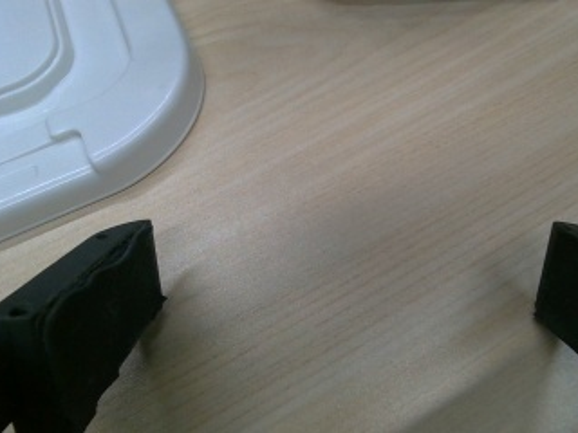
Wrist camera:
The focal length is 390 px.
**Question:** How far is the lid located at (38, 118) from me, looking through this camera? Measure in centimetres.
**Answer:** roughly 11.6 centimetres

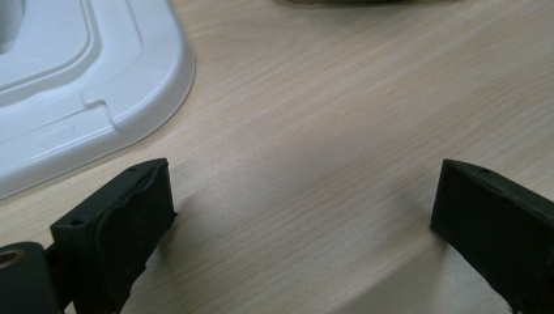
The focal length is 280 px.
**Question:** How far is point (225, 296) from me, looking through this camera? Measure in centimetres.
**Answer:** roughly 8.9 centimetres

